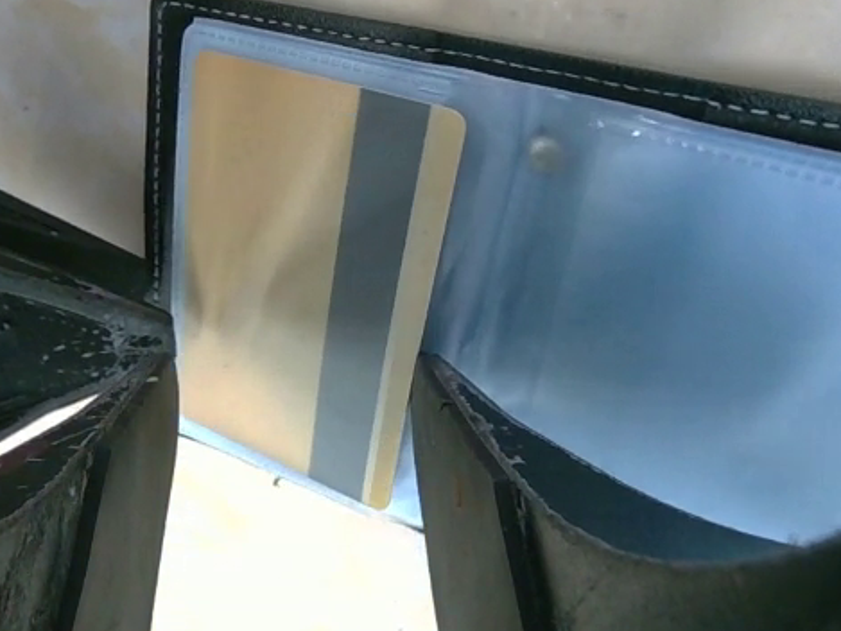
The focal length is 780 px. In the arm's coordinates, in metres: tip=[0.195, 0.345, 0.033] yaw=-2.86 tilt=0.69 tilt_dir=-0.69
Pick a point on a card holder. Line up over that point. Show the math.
Card holder: at (748, 300)
Where the gripper would land: (319, 345)
Error right in the picture ≈ 0.075 m
Error up in the picture ≈ 0.022 m
Picture right, in the arm's axes = (cos(yaw), sin(yaw)) = (cos(-2.86), sin(-2.86)) = (-0.961, -0.278)
Picture up, in the arm's axes = (-sin(yaw), cos(yaw)) = (0.278, -0.961)
Move = error right · picture right + error up · picture up = 0.075 · (-0.961, -0.278) + 0.022 · (0.278, -0.961) = (-0.066, -0.042) m
Goal = tip + move = (0.195, 0.345) + (-0.066, -0.042) = (0.129, 0.303) m
Length of the move = √((-0.066)² + (-0.042)²) = 0.078 m
Lined up already (within 0.02 m)? 0.078 ≥ 0.02, so no
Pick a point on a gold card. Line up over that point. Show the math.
Gold card: at (321, 158)
Where the gripper would land: (319, 345)
Error right in the picture ≈ 0.001 m
Error up in the picture ≈ 0.038 m
Picture right, in the arm's axes = (cos(yaw), sin(yaw)) = (cos(-2.86), sin(-2.86)) = (-0.961, -0.278)
Picture up, in the arm's axes = (-sin(yaw), cos(yaw)) = (0.278, -0.961)
Move = error right · picture right + error up · picture up = 0.001 · (-0.961, -0.278) + 0.038 · (0.278, -0.961) = (0.010, -0.037) m
Goal = tip + move = (0.195, 0.345) + (0.010, -0.037) = (0.205, 0.308) m
Length of the move = √(0.010² + (-0.037)²) = 0.038 m
Lined up already (within 0.02 m)? 0.038 ≥ 0.02, so no
